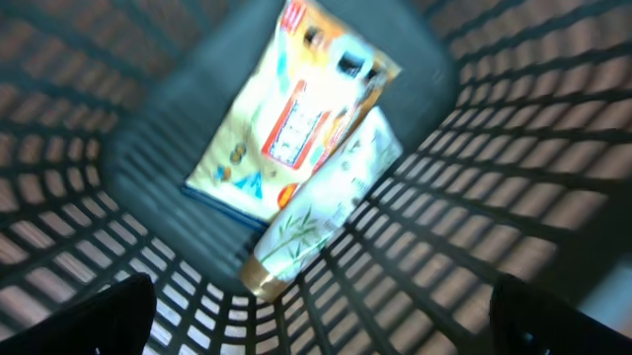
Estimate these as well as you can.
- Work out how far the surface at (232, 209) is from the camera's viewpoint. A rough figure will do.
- about 0.33 metres
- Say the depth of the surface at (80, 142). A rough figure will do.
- about 0.27 metres
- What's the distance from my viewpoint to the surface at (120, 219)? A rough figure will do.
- about 0.29 metres
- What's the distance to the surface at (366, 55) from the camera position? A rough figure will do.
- about 0.30 metres
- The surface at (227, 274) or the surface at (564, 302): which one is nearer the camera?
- the surface at (564, 302)
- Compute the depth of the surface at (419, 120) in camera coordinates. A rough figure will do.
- about 0.36 metres
